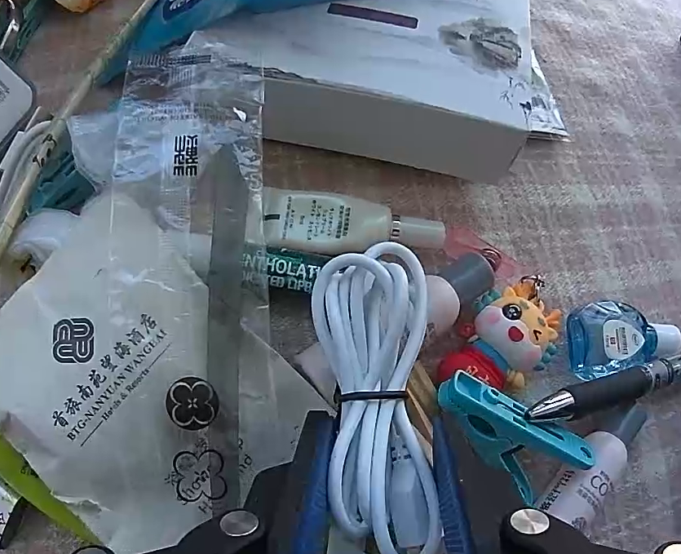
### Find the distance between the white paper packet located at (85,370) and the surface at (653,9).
39.8 centimetres

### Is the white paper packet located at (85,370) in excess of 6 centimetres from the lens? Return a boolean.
true

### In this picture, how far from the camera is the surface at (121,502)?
11.2 centimetres

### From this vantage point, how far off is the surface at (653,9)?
27.5 centimetres

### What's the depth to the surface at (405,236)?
16.7 centimetres

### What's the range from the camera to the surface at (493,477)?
8.8 centimetres

